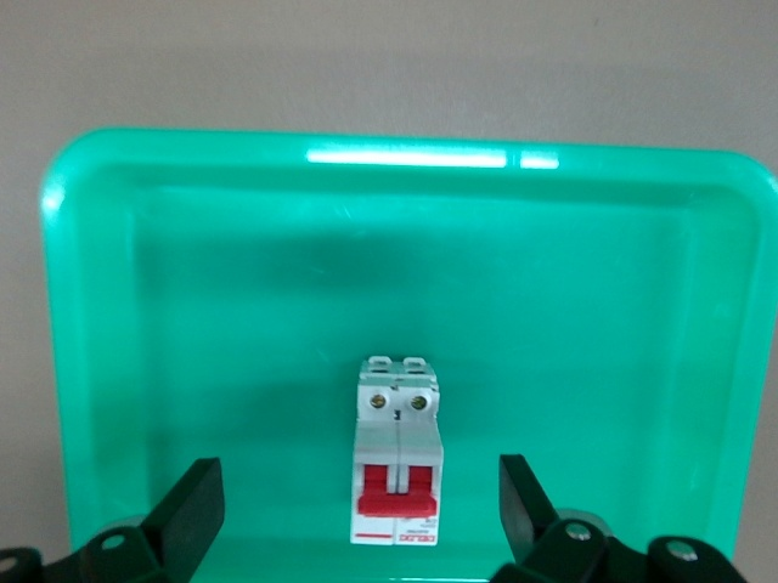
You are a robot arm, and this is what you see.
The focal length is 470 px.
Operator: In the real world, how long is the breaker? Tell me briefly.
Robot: About 8.2 centimeters.
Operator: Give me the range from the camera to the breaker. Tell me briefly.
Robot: 18.7 centimeters.
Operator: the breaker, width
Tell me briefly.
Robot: 3.6 centimeters, roughly.
